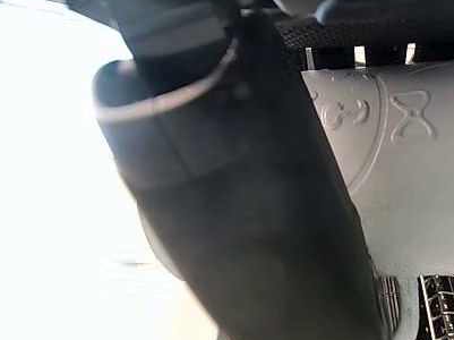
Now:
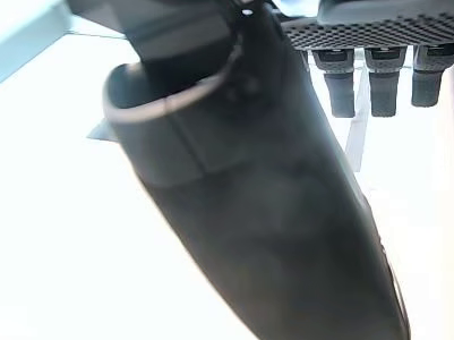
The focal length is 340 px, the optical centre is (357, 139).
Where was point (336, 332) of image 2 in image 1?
moved
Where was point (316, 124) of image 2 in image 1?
moved
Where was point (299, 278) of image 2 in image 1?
moved
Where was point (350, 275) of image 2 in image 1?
on the gripper
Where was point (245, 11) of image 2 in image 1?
on the gripper
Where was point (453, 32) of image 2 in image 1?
on the gripper
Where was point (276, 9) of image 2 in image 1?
on the gripper
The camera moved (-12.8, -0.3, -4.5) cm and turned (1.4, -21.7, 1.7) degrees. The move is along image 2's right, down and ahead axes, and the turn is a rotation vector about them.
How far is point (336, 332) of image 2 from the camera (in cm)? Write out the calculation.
In image 1: it moved, so can't triangulate
Estimated depth ~ 7.2 cm
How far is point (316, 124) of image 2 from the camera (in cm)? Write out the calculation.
In image 1: it moved, so can't triangulate
Estimated depth ~ 6.3 cm
